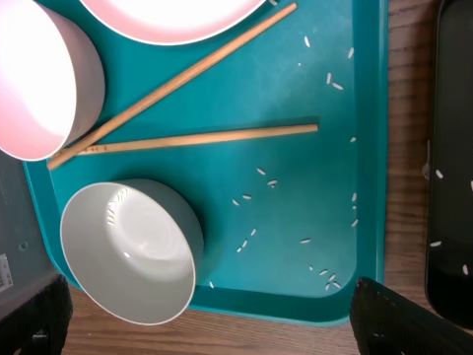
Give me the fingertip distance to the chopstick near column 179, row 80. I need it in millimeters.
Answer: Looks like 170 millimeters.
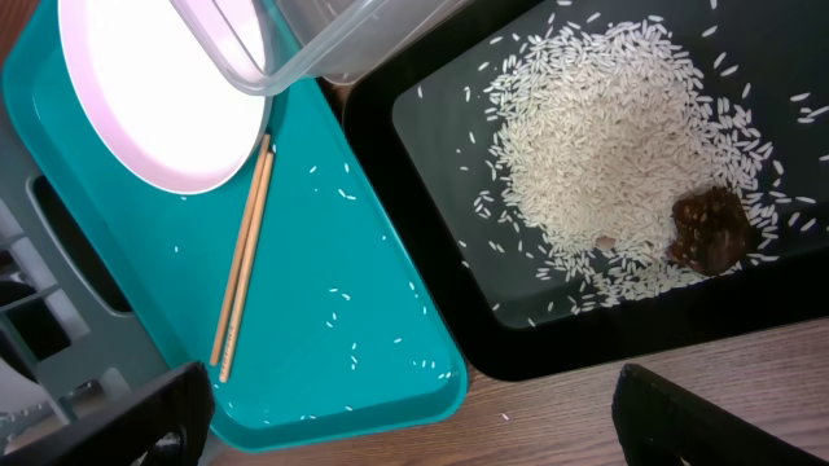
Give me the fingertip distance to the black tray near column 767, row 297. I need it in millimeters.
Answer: Looks like 209 millimeters.
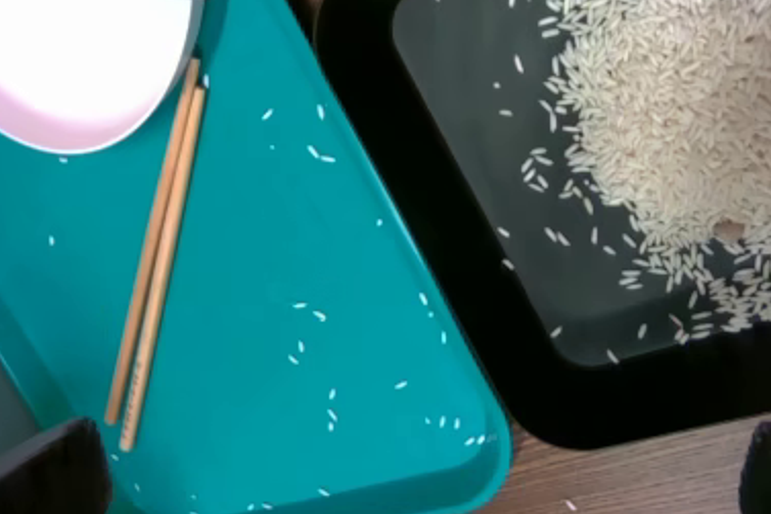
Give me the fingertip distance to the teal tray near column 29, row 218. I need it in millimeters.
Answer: Looks like 354 millimeters.
